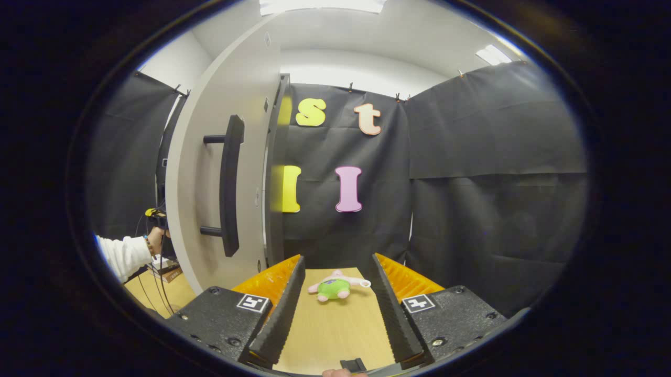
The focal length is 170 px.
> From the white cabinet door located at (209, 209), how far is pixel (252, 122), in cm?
23
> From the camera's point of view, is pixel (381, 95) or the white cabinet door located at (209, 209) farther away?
pixel (381, 95)
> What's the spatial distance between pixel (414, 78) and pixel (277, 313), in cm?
180
